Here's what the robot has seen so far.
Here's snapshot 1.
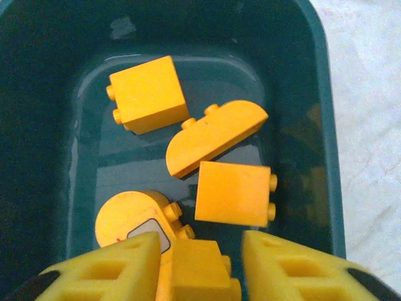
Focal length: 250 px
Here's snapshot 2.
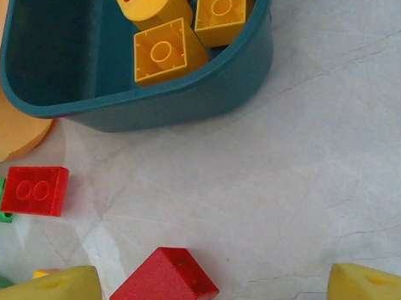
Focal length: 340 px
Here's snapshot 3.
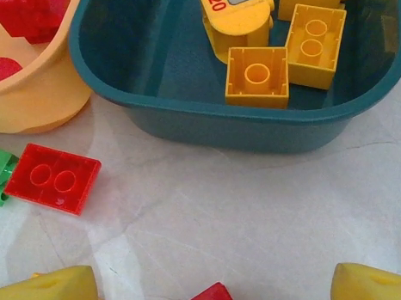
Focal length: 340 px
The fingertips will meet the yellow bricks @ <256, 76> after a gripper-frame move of 24 millimeters right, 30 millimeters up and 114 millimeters forward.
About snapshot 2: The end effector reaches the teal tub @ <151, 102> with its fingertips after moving 29 millimeters left, 22 millimeters up and 91 millimeters forward.
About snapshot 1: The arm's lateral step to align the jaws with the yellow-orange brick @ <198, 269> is 1 millimeter left.
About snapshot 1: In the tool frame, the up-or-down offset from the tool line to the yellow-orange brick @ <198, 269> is 4 millimeters down.
